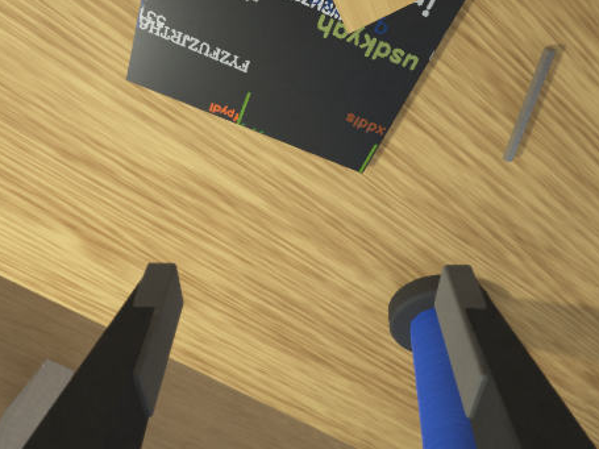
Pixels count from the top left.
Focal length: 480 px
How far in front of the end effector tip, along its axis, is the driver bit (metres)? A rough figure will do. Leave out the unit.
0.19

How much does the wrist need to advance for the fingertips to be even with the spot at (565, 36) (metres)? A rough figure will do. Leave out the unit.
0.19

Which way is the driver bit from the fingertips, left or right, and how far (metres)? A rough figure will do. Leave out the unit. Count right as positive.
0.14

